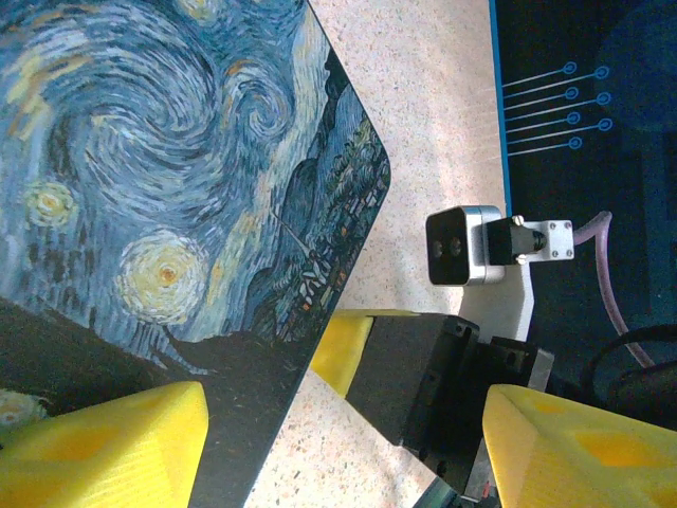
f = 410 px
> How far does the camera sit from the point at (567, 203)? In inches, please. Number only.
24.5
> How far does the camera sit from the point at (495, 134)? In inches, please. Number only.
23.2
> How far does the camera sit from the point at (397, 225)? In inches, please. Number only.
13.6
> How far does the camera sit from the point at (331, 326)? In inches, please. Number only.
6.9
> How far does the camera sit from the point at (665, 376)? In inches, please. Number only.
7.0
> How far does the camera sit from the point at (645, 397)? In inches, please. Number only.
7.0
